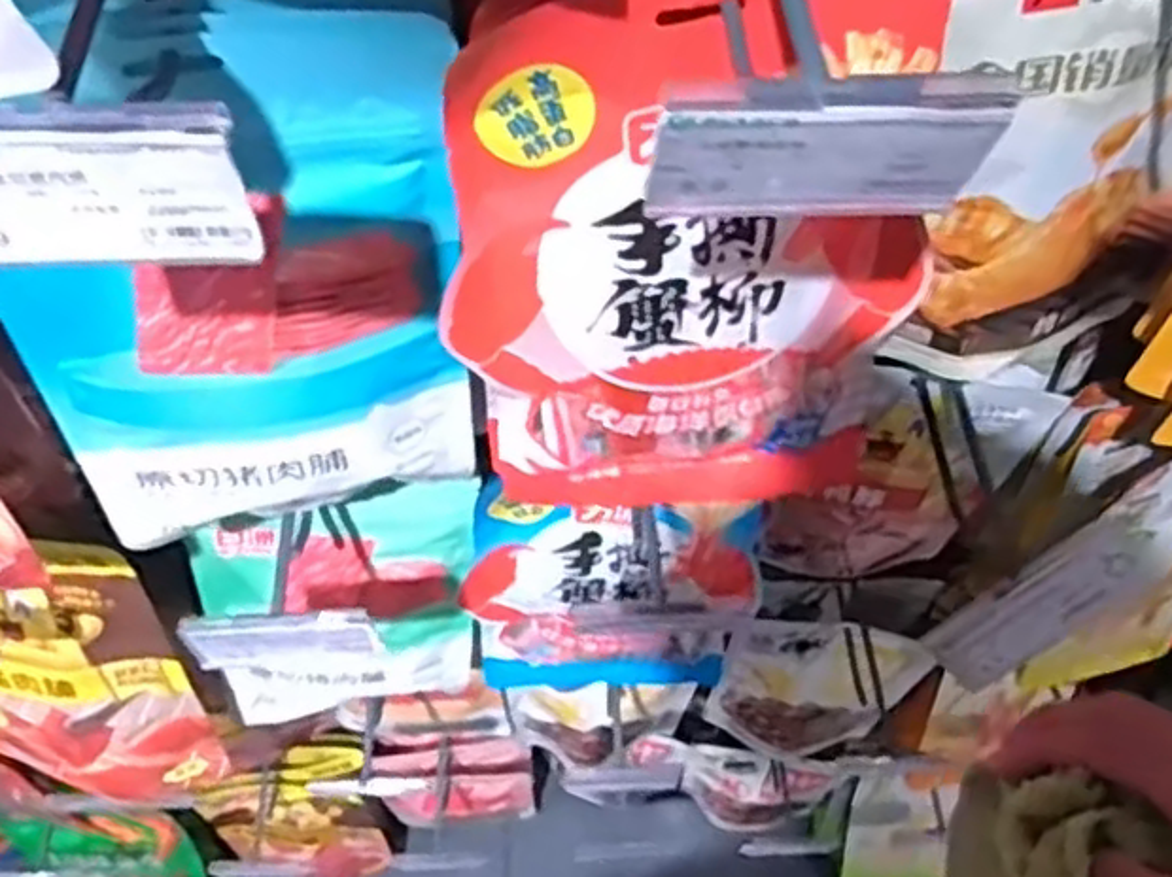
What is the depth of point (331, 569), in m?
0.663
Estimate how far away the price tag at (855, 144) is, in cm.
25.7
